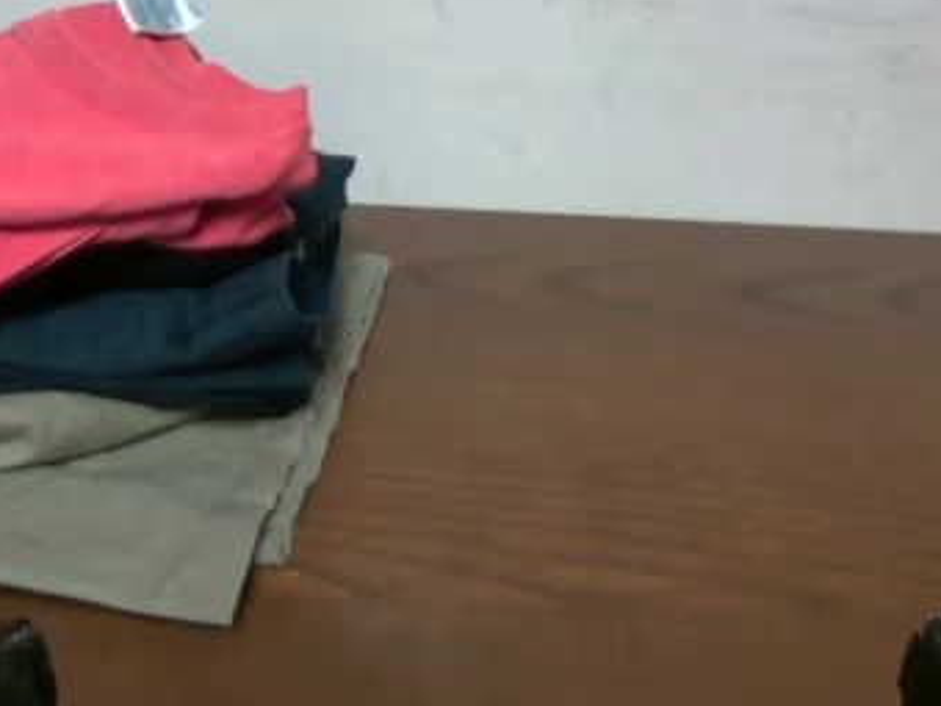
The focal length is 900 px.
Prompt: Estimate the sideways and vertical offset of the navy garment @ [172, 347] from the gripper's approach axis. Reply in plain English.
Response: Move 4.6 inches left and 3.0 inches down.

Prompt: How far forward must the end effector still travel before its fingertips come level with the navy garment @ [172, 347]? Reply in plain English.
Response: Around 9.1 inches to go.

